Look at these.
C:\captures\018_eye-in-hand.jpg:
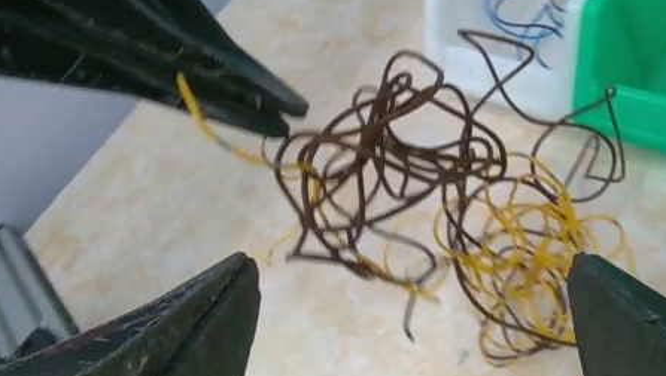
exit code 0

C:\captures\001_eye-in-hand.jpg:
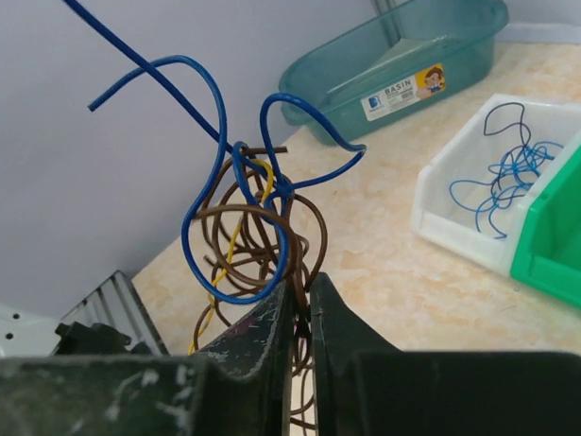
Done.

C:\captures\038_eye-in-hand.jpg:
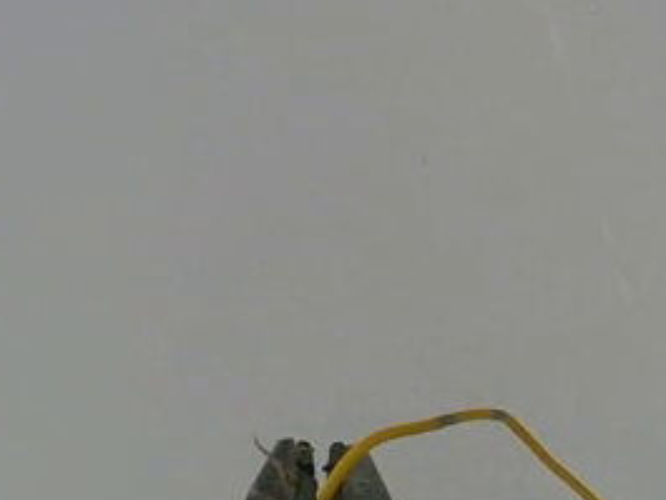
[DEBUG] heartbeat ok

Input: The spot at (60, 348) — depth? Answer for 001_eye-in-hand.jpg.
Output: About 39.2 cm.
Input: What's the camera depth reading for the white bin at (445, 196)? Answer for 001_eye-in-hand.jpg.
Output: Roughly 44.1 cm.
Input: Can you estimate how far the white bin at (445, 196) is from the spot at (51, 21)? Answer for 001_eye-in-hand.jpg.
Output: Roughly 56.5 cm in a straight line.
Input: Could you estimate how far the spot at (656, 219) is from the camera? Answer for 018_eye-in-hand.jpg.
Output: About 31.5 cm from the camera.
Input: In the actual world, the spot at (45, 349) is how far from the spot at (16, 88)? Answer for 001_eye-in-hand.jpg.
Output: My estimate is 38.3 cm.
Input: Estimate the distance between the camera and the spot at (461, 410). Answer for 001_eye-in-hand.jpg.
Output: The camera is 2.9 cm from the spot at (461, 410).
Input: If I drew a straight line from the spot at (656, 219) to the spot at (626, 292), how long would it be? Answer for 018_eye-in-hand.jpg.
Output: Close to 23.7 cm.
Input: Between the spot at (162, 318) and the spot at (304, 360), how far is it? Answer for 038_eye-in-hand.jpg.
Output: ~7.2 cm
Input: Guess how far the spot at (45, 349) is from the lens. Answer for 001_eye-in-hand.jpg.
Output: 38.4 cm or so.
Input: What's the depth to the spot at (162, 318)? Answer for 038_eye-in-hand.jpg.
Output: 52.0 cm from the camera.
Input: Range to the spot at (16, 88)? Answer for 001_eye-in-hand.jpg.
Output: That's 57.7 cm.
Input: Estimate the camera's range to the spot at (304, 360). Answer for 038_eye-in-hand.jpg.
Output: Its depth is about 51.1 cm.
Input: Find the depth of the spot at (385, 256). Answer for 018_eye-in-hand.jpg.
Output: About 41.3 cm from the camera.
